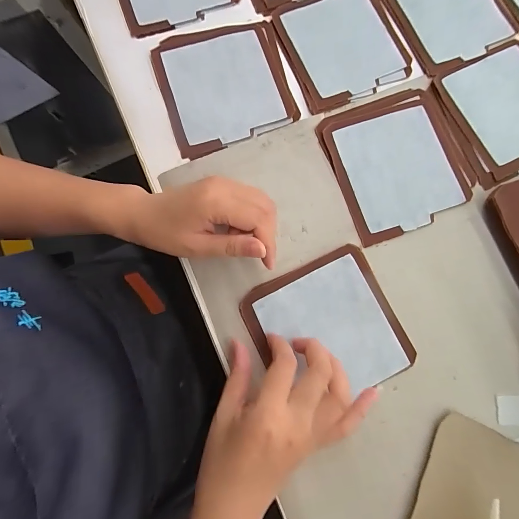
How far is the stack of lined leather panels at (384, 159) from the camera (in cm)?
33.5
